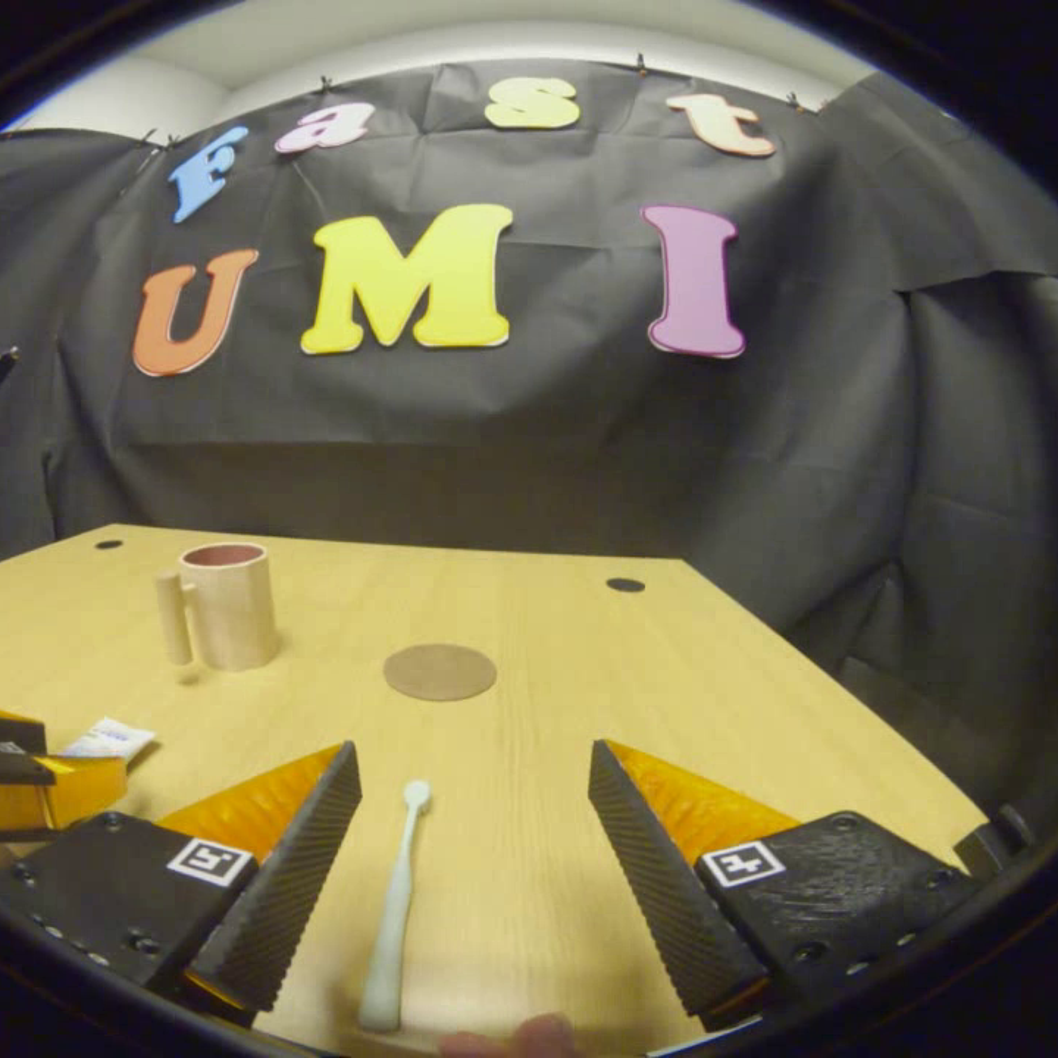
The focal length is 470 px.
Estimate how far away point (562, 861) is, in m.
0.174
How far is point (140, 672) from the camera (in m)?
0.299
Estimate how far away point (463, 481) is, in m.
0.726
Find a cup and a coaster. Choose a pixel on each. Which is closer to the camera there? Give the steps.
Cup: at (216, 592), depth ≈ 31.2 cm
Coaster: at (438, 670), depth ≈ 36.2 cm
Comparison: 31.2 < 36.2
Closer: cup
